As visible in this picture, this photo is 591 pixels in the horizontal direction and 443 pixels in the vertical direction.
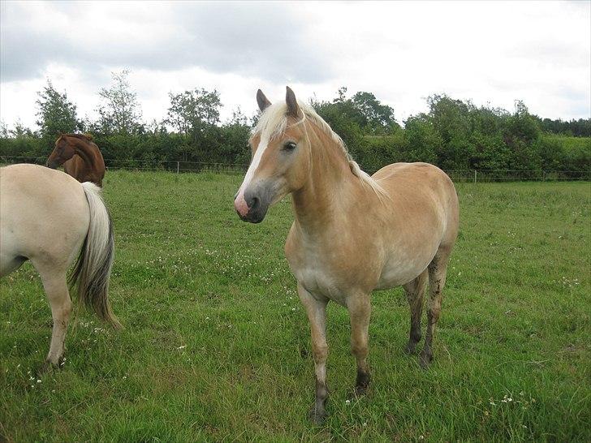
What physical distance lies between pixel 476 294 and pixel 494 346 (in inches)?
66.9

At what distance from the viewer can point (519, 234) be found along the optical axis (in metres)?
10.6

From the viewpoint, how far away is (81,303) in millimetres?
4223

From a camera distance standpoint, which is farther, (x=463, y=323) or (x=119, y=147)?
(x=119, y=147)

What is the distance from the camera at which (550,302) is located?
5.64 m

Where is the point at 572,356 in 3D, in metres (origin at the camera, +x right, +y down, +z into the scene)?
(2.91, 1.42, 4.15)

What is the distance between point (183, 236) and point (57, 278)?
532 centimetres

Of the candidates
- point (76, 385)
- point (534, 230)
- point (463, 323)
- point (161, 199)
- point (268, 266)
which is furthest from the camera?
point (161, 199)

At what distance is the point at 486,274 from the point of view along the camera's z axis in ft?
22.9

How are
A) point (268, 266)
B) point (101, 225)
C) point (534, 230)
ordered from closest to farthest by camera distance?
point (101, 225), point (268, 266), point (534, 230)

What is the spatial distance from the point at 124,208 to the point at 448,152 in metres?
28.0

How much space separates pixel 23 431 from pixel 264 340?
2.16m

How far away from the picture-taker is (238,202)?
7.78 feet

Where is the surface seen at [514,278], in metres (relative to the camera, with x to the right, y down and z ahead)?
(3.76, 0.98, 6.80)

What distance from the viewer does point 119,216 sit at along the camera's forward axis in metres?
10.8

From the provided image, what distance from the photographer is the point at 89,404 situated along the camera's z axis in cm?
322

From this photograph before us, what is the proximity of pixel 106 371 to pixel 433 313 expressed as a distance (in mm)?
3336

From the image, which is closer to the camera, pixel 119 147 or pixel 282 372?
pixel 282 372

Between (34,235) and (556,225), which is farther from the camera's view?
(556,225)

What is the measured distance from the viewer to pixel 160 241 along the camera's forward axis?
8.59 meters

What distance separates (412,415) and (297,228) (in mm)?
1683

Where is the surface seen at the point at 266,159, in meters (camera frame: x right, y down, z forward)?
(-0.18, -0.40, 2.54)

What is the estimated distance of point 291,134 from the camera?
103 inches
